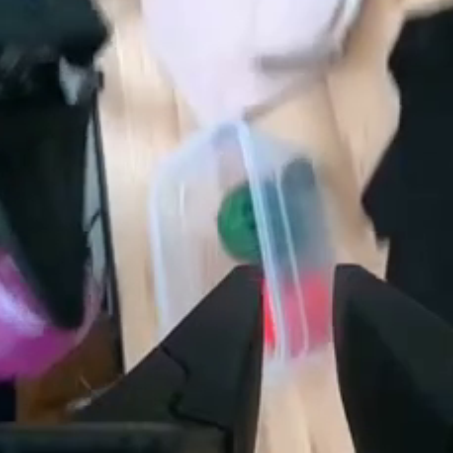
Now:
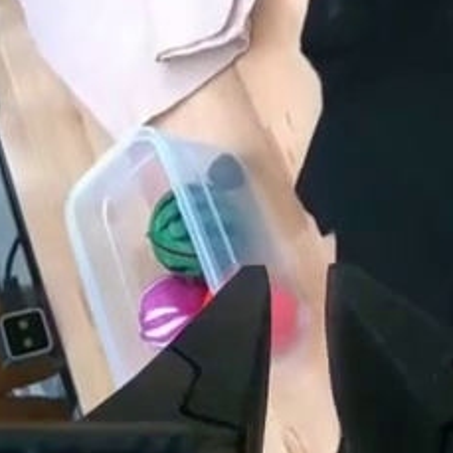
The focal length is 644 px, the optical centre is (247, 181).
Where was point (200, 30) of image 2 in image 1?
[298, 40]
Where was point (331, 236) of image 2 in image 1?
[385, 242]
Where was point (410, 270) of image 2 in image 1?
out of view
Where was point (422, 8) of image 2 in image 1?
out of view
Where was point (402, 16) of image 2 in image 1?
out of view
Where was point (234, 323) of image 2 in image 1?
on the gripper
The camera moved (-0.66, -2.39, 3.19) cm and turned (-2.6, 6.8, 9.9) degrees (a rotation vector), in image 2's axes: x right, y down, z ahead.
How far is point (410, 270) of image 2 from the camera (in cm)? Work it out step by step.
Match in image 1: out of view, so can't triangulate
Depth: about 35.4 cm
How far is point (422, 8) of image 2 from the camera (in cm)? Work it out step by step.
Match in image 1: out of view, so can't triangulate
Depth: about 31.7 cm
